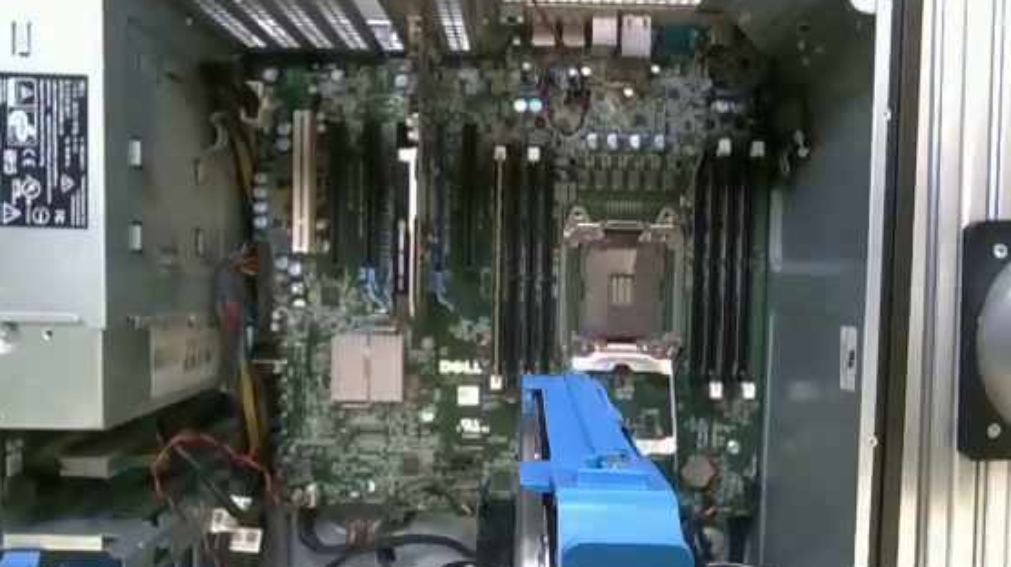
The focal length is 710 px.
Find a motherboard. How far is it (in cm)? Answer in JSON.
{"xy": [473, 224], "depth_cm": 44.4}
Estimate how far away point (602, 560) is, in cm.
9.6
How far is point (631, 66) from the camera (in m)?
0.439
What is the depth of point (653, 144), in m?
0.443
